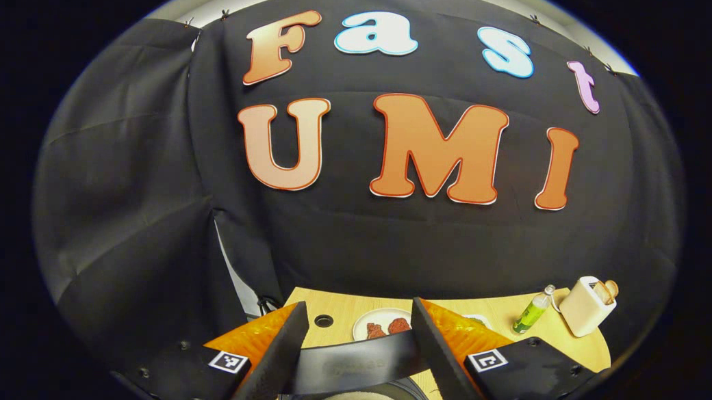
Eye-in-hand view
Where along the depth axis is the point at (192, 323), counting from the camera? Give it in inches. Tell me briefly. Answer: Roughly 22.0 inches.
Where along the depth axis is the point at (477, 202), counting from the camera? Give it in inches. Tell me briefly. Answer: Maybe 20.9 inches.
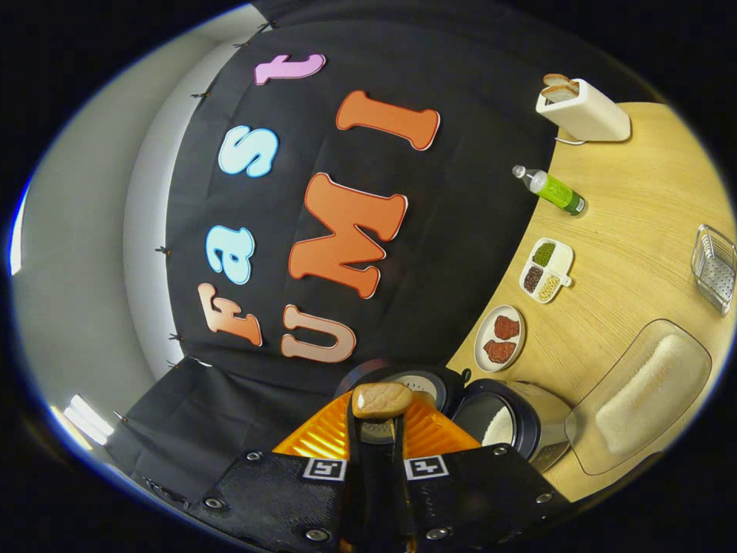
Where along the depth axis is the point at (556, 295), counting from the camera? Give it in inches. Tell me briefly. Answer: Roughly 17.3 inches.
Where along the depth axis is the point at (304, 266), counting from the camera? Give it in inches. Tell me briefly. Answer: Maybe 31.4 inches.
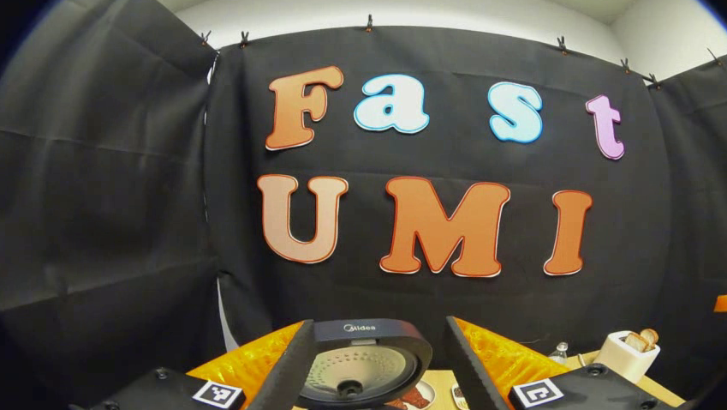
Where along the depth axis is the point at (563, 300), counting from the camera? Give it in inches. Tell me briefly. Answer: Roughly 26.6 inches.
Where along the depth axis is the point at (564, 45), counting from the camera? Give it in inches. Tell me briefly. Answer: Maybe 26.7 inches.
